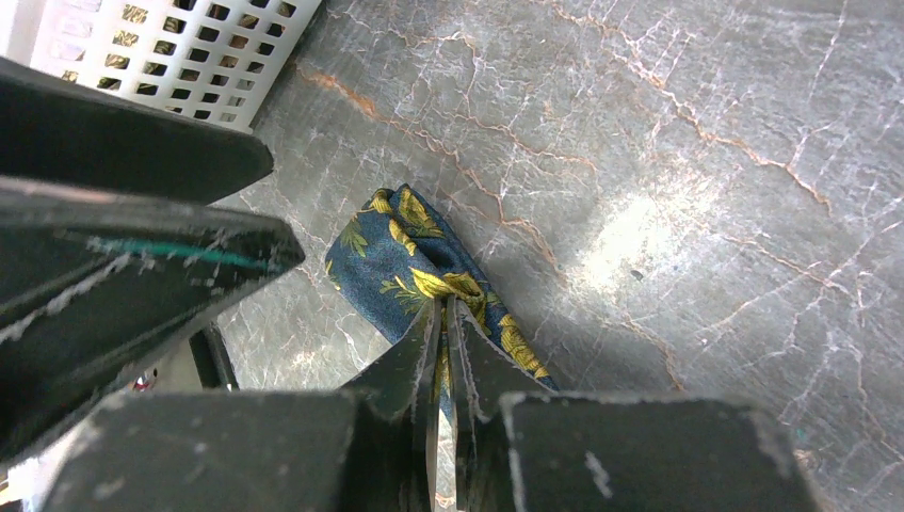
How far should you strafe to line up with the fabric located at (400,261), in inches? left 0.6
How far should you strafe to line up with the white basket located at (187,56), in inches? left 4.1
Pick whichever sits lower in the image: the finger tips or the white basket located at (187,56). the finger tips
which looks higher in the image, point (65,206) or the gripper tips point (65,206)
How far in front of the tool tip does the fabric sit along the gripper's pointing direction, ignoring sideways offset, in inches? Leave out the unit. 0.5
